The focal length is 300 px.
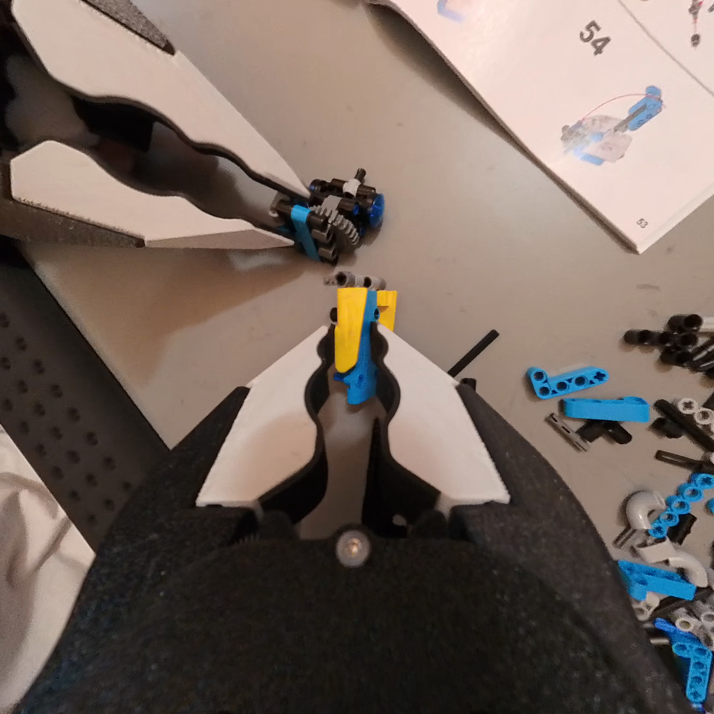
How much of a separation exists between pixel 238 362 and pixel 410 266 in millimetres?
124

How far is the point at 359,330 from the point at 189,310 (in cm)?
13.2

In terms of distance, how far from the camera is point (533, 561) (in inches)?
2.09

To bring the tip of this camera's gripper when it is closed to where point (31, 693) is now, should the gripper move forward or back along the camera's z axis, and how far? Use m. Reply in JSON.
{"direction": "back", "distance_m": 0.112}

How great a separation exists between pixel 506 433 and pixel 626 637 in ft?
0.13

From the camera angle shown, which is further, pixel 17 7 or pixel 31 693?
pixel 17 7

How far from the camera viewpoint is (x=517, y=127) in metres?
0.14

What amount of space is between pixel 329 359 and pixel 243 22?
0.20 meters

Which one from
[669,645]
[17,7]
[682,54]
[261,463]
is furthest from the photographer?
[669,645]

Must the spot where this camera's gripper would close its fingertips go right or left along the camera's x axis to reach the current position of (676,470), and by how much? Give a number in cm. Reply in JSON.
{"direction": "right", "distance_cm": 15.6}

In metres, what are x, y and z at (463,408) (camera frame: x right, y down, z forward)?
(0.031, 0.015, 0.086)

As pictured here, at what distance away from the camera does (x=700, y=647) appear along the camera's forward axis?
145mm

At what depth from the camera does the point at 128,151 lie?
152 mm

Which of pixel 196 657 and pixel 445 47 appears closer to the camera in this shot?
pixel 196 657

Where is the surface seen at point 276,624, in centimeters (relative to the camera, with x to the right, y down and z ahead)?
(-1.2, 3.8, 4.3)

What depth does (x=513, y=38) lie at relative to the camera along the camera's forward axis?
13.1cm

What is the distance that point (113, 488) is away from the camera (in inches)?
8.25

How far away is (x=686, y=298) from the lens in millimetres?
136

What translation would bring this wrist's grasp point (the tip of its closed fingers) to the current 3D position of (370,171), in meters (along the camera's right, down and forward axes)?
(0.008, -0.085, 0.009)

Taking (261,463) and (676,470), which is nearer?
(261,463)

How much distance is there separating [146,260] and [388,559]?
23.4cm

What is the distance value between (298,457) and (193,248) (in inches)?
7.01

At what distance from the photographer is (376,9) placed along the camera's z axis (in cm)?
15.0

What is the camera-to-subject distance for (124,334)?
215 mm

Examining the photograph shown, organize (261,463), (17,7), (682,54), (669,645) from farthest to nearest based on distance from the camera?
(669,645)
(682,54)
(17,7)
(261,463)

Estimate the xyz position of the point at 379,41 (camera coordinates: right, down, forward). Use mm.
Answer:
(11, -159, 151)

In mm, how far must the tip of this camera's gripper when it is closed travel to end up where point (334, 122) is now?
113
